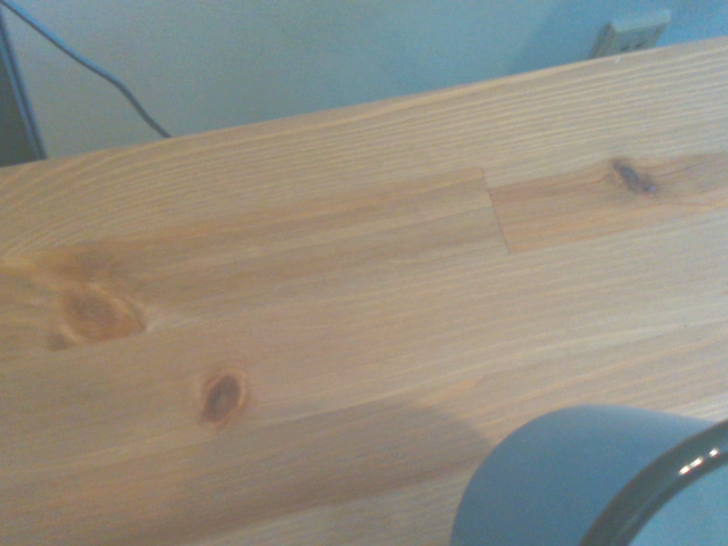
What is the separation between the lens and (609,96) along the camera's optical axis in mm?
318

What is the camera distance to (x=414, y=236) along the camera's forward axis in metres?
0.286

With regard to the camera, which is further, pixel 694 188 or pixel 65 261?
pixel 694 188

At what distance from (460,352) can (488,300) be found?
25 millimetres

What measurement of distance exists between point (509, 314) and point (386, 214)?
0.215 ft

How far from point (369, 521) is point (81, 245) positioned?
155 mm

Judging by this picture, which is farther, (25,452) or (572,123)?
(572,123)

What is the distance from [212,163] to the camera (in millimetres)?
294

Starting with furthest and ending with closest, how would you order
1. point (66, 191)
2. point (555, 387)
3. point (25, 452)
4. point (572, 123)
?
point (572, 123), point (66, 191), point (555, 387), point (25, 452)

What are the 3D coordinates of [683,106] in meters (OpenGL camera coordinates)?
(0.147, 0.080, -0.317)

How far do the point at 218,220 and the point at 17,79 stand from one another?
0.126 m

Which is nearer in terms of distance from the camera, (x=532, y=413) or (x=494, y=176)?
(x=532, y=413)

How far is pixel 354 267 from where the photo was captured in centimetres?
27.9

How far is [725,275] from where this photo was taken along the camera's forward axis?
11.30 inches

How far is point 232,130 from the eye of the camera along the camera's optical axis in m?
0.301

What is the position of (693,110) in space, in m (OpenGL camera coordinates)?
(0.151, 0.078, -0.316)

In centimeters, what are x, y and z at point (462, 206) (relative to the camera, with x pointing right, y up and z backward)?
(4.3, 3.2, -29.3)

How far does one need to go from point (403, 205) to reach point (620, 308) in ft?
0.320

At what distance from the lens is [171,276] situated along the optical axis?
273 millimetres

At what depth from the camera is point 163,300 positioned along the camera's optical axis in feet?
0.883

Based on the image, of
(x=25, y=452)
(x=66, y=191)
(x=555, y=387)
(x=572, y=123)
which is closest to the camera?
(x=25, y=452)

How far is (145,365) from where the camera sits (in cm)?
25.9

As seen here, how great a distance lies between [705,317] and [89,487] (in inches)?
9.55
